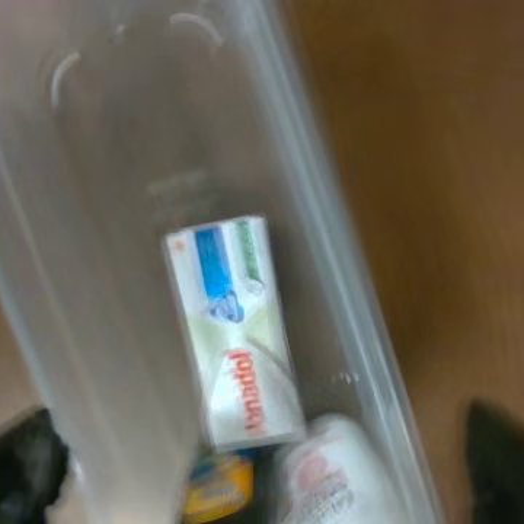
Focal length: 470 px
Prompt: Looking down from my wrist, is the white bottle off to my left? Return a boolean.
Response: false

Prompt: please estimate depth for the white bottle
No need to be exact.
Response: around 22 cm

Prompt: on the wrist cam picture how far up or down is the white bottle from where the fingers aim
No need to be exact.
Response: 11 cm down

